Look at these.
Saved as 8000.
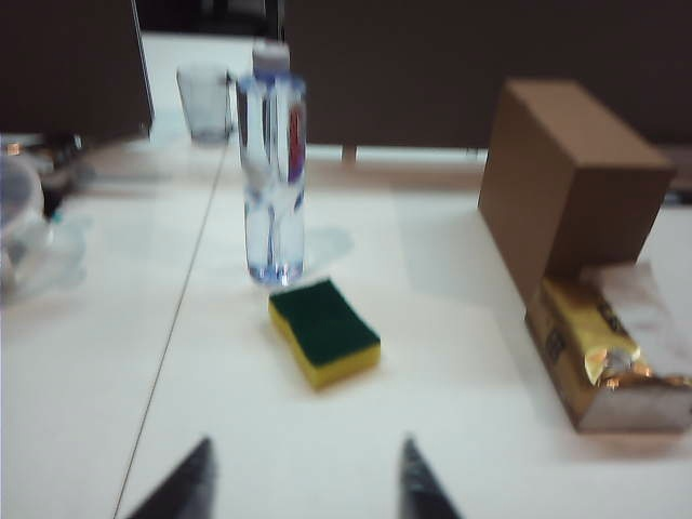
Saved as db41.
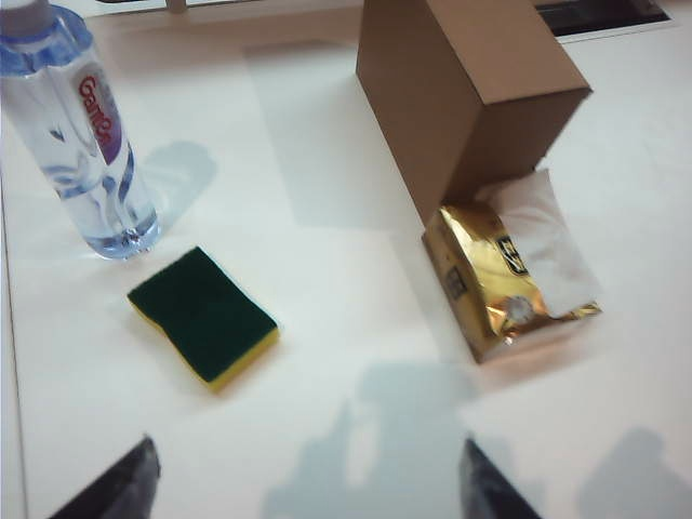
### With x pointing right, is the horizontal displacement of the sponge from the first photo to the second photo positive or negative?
Negative

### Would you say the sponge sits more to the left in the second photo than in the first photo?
Yes

